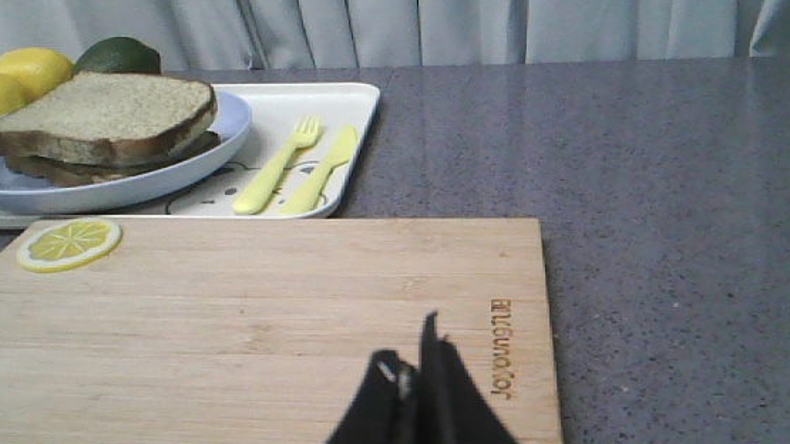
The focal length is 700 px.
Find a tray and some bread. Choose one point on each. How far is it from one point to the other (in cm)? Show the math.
Tray: at (279, 103), depth ≈ 68.2 cm
Bread: at (101, 118), depth ≈ 50.2 cm
Difference in the image plane ≈ 10.2 cm
Depth difference = 68.2 - 50.2 = 18.0 cm
Total distance = √(difference in the image plane² + depth difference²) = √(10.2² + 18.0²) = 20.7 cm
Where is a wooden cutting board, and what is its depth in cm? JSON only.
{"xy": [145, 394], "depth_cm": 31.9}
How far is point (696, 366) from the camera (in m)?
0.34
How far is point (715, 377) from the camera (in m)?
0.33
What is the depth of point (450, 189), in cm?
51.3
